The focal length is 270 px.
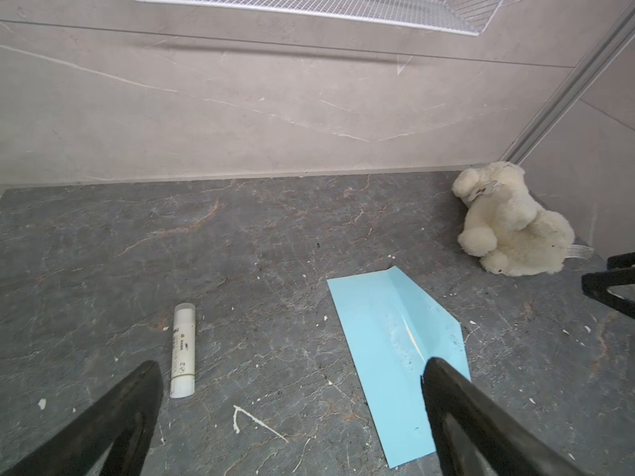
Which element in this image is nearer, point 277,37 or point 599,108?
point 277,37

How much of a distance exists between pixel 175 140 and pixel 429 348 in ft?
1.718

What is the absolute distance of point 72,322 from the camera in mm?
311

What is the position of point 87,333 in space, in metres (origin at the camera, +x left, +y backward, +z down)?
(0.286, -0.309, 0.110)

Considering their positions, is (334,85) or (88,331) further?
(334,85)

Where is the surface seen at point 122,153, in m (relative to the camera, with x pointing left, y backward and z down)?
(0.353, -0.441, -0.143)

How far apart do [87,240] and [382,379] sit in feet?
1.531

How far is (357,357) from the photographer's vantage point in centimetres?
37.0

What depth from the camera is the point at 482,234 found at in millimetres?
491

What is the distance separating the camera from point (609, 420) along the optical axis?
0.403 meters

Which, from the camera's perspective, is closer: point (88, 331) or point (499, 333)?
point (88, 331)

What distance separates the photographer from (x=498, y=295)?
0.491m

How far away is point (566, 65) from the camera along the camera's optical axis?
613mm

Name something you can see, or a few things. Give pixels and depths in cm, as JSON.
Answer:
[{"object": "white glue stick", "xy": [183, 350], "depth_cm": 30.2}, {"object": "cream plush toy", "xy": [510, 222], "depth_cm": 45.3}]

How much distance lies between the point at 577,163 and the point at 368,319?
658 millimetres

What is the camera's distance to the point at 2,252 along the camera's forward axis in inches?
13.32

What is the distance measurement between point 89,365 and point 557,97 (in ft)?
3.310

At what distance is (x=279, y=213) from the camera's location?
493 millimetres
